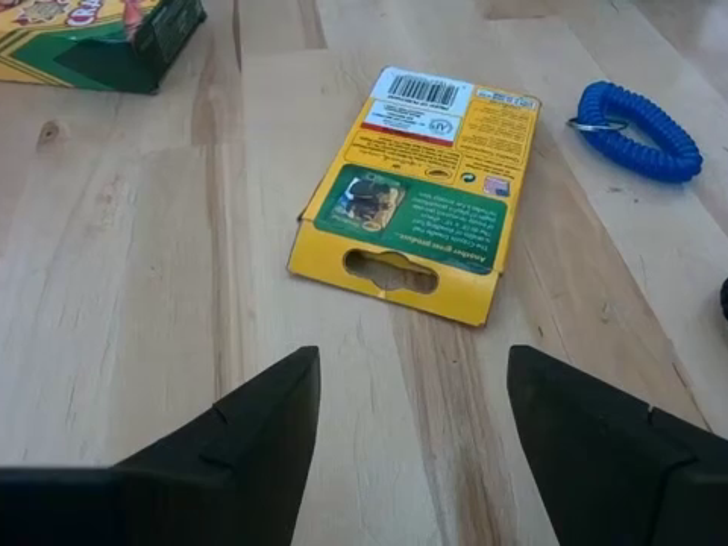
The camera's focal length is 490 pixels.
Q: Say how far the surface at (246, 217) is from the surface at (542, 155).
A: They're about 4.8 in apart.
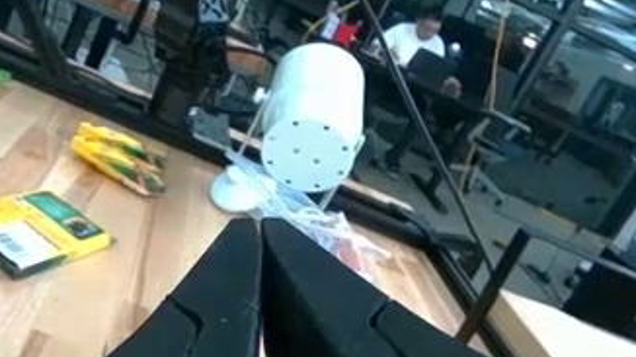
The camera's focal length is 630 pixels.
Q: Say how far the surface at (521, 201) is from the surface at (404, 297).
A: They're about 151.1 in apart.
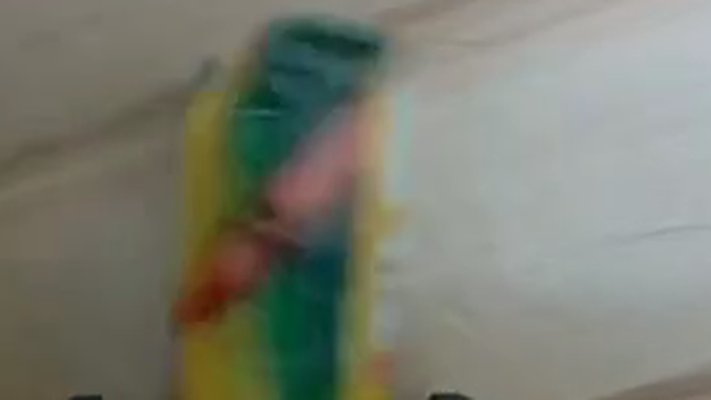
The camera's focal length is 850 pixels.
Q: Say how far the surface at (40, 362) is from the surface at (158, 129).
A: They're about 1.3 in apart.
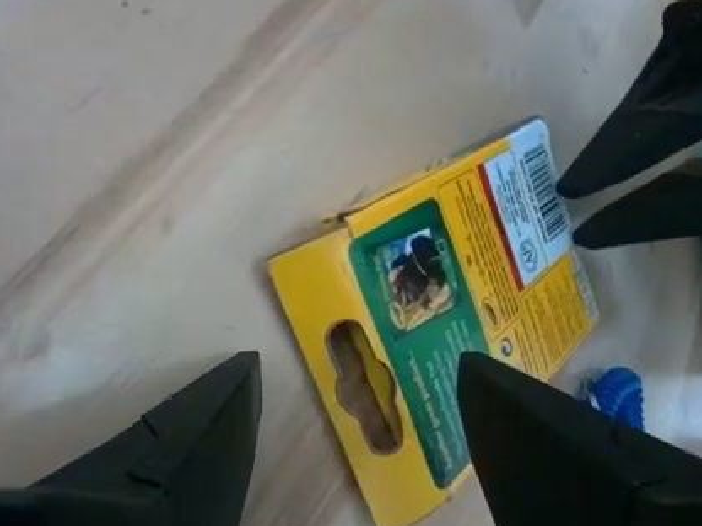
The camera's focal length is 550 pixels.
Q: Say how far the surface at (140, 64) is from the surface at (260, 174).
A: They're about 1.2 in apart.
